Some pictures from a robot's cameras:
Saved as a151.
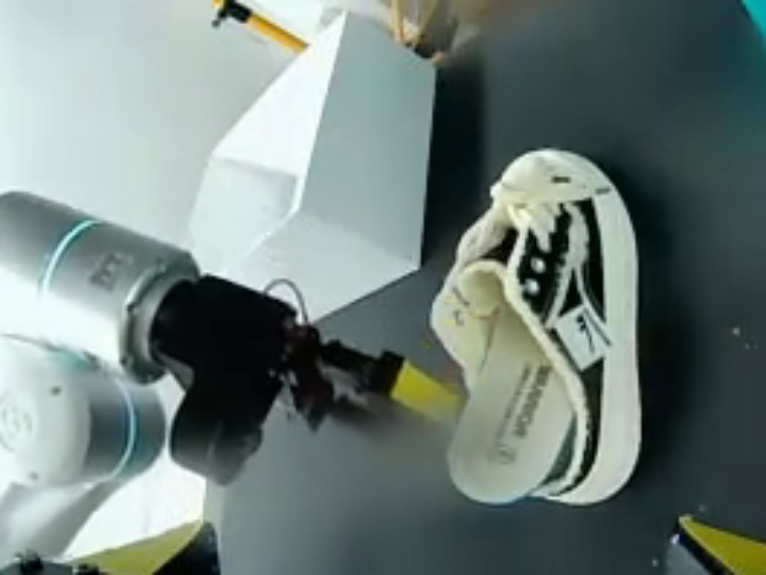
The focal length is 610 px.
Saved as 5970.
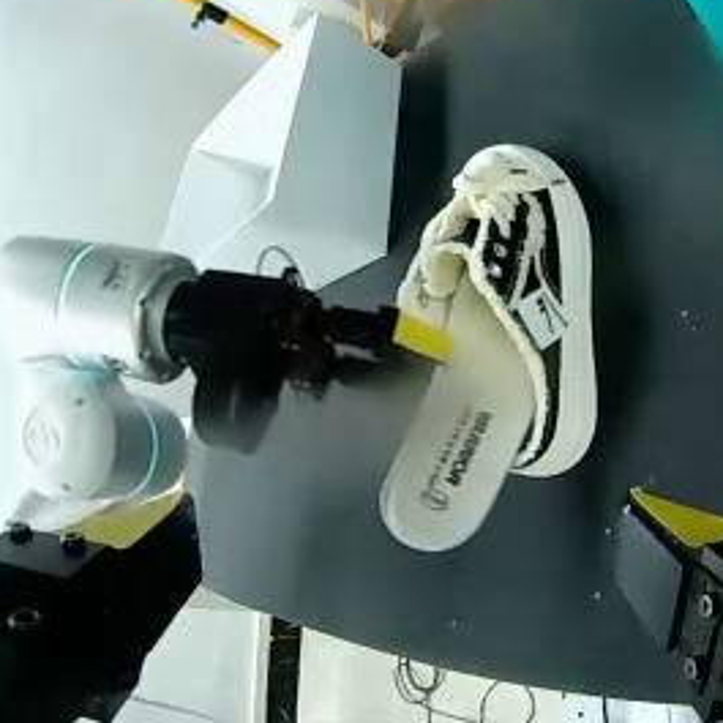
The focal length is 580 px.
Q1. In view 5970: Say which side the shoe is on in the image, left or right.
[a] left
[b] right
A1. b

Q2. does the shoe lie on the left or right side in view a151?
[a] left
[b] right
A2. b

